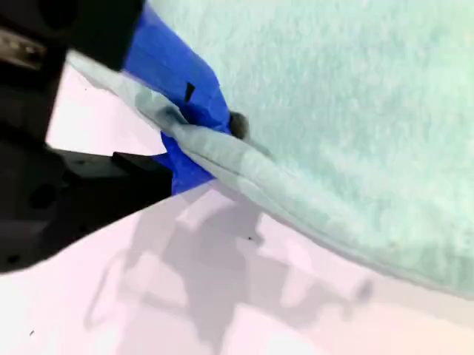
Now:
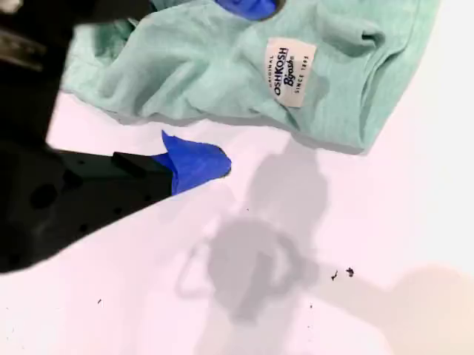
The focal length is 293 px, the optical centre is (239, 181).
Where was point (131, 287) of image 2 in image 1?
[77, 318]
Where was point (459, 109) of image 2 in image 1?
out of view
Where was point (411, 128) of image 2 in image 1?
out of view
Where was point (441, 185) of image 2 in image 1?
out of view
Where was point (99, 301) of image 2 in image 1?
[32, 329]
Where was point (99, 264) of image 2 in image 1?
[44, 277]
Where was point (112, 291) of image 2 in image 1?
[52, 318]
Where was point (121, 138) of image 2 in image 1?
[107, 118]
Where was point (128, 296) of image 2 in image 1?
[71, 330]
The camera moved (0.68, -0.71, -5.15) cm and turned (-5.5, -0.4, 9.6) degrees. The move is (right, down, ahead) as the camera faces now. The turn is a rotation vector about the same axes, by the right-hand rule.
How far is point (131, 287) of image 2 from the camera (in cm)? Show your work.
Same point in image 1: (77, 318)
Lens distortion: small
Corrected for the turn = (77, 318) rotated by (5.5, 0.4, -9.6) degrees = (108, 308)
Disparity in x = 108 - 131 = -23 px
Pixels from centre = 108 - 239 = -131 px
Depth = (focal length * move right - pixels from centre * move ahead) / disparity = (293 * 0.68 - (-131) * (-5.15)) / (-23) = (199.24 - 674.65) / (-23) = -475.41 / (-23) = 20.7 cm
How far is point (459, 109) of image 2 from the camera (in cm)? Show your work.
Same point in image 1: out of view, so can't triangulate
Estimated depth ≈ 11.2 cm
